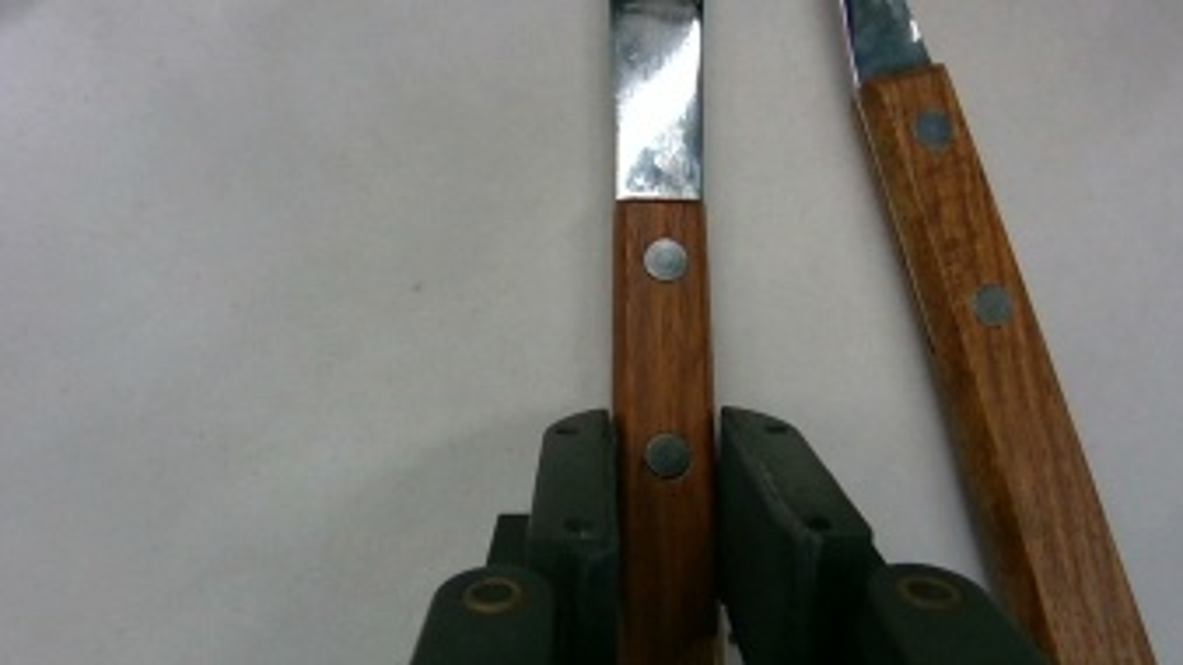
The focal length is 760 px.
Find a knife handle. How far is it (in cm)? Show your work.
Pixel: (1051, 558)
Opposite edges: (949, 421), (1055, 384)
Size in the image = sqrt((1055 - 949)^2 + (421 - 384)^2) = 112 px
Actual size ≈ 1.5 cm
Distance = focal length * actual size / size in the image = 760 * 1.5 / 112 = 10.2 cm
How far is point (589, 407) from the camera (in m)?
0.11
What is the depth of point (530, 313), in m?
0.11
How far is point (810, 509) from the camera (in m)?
0.07
